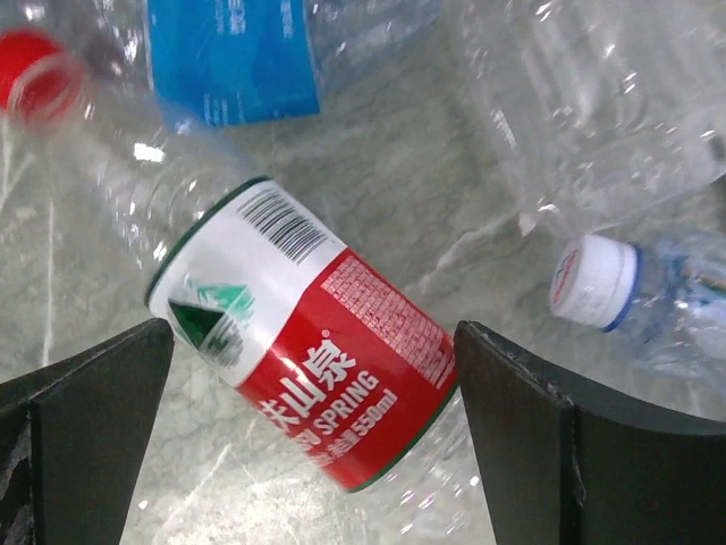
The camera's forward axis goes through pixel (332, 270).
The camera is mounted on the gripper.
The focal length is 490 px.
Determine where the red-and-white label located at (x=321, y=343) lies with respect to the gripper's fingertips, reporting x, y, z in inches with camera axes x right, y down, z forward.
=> [0.1, 0.0, -0.8]
